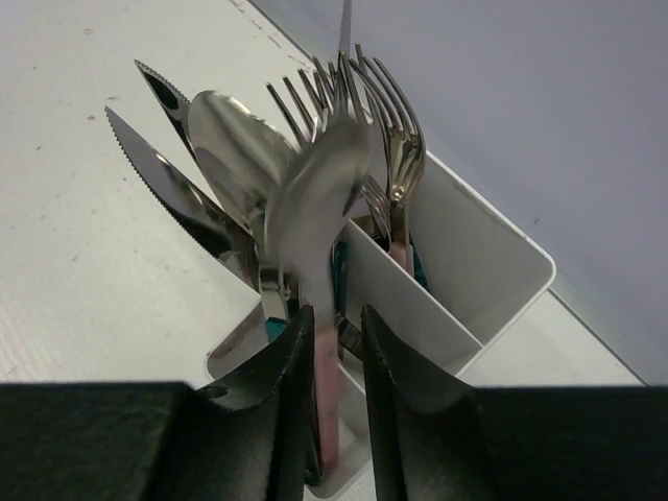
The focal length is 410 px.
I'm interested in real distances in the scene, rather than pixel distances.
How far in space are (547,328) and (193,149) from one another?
0.302m

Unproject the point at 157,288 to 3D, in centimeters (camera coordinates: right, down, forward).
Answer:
(-13.3, 2.3, 29.3)

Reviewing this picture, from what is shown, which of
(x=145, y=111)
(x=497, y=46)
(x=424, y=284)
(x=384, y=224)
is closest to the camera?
(x=384, y=224)

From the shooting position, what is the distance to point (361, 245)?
0.687 feet

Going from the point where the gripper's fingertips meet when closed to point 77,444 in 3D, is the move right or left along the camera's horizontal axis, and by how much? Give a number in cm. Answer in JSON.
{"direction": "left", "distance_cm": 1.9}

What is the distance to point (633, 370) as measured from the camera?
1.104 ft

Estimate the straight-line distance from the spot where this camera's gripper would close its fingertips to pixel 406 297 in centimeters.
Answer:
6.9

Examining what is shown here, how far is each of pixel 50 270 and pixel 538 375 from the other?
0.365 m

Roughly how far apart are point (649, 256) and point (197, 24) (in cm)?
46.3

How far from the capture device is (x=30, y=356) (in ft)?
0.853

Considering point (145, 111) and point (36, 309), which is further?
point (145, 111)

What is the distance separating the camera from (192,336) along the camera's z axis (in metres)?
0.282

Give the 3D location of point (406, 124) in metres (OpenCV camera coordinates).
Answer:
(0.028, -0.057, 0.176)

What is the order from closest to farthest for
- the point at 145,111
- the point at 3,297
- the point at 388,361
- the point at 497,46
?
the point at 388,361 → the point at 3,297 → the point at 497,46 → the point at 145,111

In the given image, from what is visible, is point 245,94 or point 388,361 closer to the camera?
point 388,361

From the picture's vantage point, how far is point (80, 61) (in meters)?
0.370

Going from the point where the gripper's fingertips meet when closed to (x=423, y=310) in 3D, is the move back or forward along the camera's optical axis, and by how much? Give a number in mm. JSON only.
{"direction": "forward", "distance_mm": 56}

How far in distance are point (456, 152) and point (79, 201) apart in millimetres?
327

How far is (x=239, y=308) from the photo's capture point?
0.972 ft

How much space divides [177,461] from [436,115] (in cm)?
39.9

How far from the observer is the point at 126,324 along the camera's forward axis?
10.97 inches

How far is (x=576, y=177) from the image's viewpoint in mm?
320

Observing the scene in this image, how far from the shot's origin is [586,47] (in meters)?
0.266

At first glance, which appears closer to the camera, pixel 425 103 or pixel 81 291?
pixel 81 291

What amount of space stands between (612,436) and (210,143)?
0.137 meters

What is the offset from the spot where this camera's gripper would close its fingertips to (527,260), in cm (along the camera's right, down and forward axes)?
(9.1, -1.6, 4.9)

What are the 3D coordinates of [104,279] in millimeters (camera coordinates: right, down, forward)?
(-169, 16, 289)
